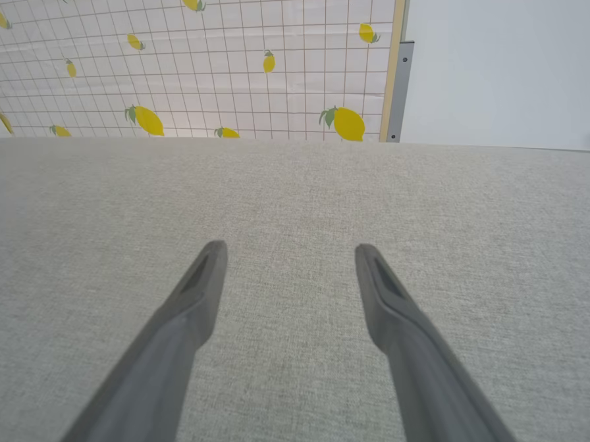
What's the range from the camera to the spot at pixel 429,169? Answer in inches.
Its depth is about 12.1 inches.
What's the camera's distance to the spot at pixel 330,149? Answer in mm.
Looks like 360 millimetres.
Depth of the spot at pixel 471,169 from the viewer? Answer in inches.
Roughly 12.1 inches from the viewpoint.
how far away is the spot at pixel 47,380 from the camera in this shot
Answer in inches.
Roughly 6.0 inches from the viewpoint.
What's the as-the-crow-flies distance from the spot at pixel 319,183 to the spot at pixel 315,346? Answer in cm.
About 15.8 centimetres, straight-line.
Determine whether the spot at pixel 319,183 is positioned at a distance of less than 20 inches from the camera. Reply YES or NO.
YES
